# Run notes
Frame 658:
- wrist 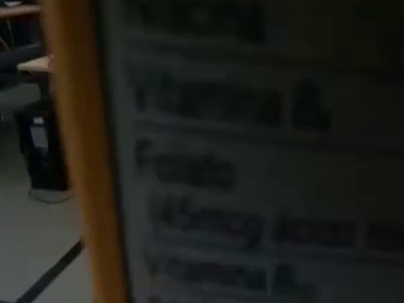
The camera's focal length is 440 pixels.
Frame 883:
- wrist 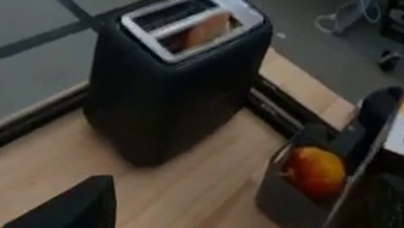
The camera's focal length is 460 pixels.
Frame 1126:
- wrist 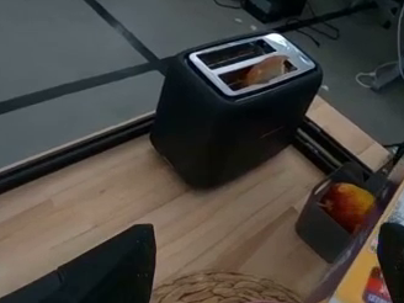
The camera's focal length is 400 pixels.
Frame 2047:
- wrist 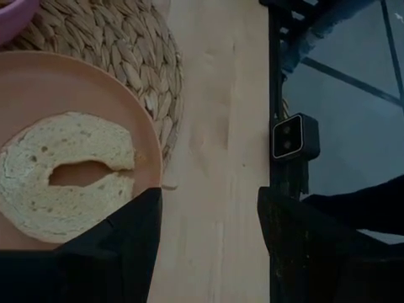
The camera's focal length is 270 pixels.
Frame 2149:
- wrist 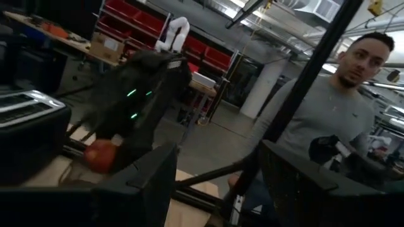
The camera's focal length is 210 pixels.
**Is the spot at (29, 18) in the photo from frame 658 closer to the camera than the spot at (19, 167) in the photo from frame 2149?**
no

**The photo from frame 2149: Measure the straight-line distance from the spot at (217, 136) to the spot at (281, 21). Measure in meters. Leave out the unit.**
2.8

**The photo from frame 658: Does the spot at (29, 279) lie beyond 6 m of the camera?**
no

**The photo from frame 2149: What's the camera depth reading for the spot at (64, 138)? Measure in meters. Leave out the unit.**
0.6

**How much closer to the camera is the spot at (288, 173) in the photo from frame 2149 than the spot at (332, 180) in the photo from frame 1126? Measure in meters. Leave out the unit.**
0.5

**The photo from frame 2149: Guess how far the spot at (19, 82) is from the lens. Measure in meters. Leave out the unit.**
2.5

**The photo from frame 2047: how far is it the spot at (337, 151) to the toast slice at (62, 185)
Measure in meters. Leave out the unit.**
1.7

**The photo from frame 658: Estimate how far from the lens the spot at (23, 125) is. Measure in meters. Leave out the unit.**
3.2

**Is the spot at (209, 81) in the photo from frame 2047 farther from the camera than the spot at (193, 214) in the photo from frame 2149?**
no

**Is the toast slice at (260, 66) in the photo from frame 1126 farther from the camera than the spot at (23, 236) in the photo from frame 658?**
no

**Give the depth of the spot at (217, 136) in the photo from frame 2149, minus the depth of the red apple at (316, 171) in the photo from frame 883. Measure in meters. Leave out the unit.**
3.7

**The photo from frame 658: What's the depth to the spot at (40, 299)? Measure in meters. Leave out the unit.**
2.2

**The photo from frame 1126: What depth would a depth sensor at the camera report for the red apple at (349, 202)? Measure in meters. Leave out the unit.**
0.6

